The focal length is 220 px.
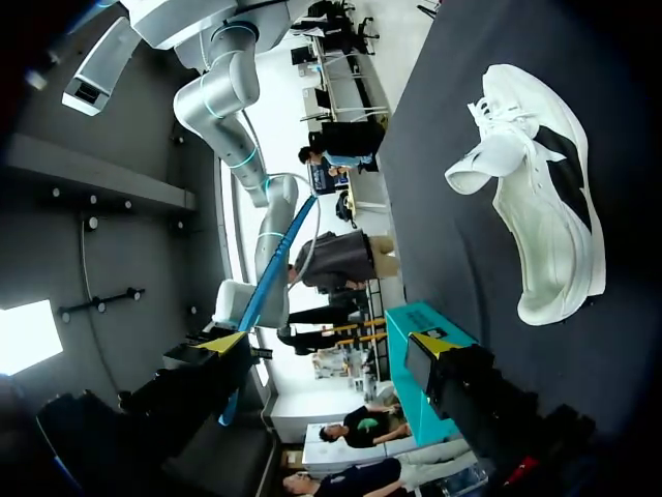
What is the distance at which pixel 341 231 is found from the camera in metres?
3.26

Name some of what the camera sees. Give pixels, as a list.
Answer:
- shoe (537, 197)

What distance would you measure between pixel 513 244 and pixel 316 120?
134.39 inches

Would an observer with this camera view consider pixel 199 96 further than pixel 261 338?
No

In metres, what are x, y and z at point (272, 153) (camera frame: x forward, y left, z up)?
(3.213, 0.924, 1.624)

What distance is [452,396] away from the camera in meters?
0.05

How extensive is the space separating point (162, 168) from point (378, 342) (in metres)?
4.07

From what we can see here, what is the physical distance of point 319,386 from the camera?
3401 millimetres

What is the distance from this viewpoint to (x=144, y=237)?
1994 mm

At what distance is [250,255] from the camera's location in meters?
3.33

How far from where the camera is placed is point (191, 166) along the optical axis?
283.4 centimetres

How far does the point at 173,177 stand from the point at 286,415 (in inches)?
164.50

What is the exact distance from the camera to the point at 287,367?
341.8cm

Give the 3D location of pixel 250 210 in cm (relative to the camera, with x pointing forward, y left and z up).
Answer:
(329.3, 125.4, 68.6)

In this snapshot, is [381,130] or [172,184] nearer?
[381,130]

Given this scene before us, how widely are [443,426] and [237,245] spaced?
343.0 cm

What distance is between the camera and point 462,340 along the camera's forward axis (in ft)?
1.29

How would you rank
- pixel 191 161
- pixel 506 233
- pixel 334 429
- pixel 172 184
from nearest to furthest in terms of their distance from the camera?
pixel 506 233 < pixel 334 429 < pixel 172 184 < pixel 191 161
